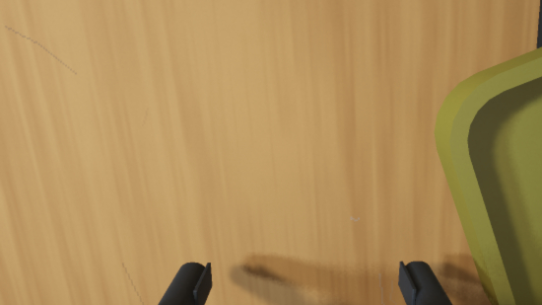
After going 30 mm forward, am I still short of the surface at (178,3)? No
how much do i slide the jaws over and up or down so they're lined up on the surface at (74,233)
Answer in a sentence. Getting the TCP in line with the surface at (74,233) takes 91 mm to the left and 9 mm up.
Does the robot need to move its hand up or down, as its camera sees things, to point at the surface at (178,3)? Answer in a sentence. The gripper, to aim squarely at the surface at (178,3), must move in the image up.
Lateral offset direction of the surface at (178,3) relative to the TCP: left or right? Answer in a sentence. From the hand's current position, the surface at (178,3) is to the left.
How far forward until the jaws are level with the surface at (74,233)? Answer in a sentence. In the gripper's forward direction, the gap from the tips to the surface at (74,233) measures 17 mm.
